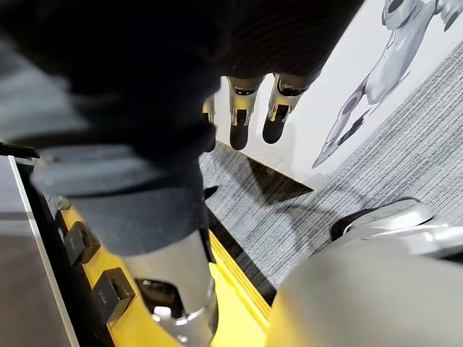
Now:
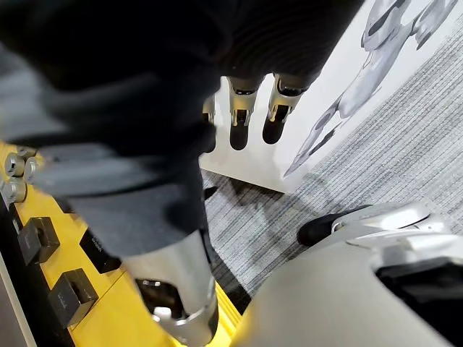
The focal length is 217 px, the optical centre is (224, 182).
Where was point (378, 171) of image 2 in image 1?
[415, 161]
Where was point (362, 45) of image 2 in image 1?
[384, 23]
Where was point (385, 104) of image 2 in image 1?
[416, 92]
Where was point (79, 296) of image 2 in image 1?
[118, 292]
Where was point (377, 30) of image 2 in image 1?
[398, 7]
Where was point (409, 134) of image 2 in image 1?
[445, 120]
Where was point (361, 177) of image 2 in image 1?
[396, 169]
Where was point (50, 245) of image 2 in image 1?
[92, 246]
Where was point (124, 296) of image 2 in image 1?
hidden
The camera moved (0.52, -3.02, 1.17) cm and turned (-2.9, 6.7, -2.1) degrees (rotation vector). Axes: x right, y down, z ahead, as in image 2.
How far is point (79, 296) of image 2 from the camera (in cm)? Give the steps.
Match in image 1: (118, 292)
Lens distortion: small
Corrected for the turn = (118, 292) rotated by (2.9, -6.7, 2.1) degrees = (84, 281)
Disparity in y = 281 - 296 = -15 px
Pixels from centre = 281 - 182 = 99 px
Depth = (focal length · move down - pixels from centre · move ahead) / disparity = (217 · (-3.02) - 99 · 1.17) / (-15) = (-655.34 - 115.83) / (-15) = -771.17 / (-15) = 51.4 cm
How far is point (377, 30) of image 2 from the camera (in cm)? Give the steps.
Match in image 1: (398, 7)
Lens distortion: too large to triangulate
Estimated depth ≈ 19.1 cm
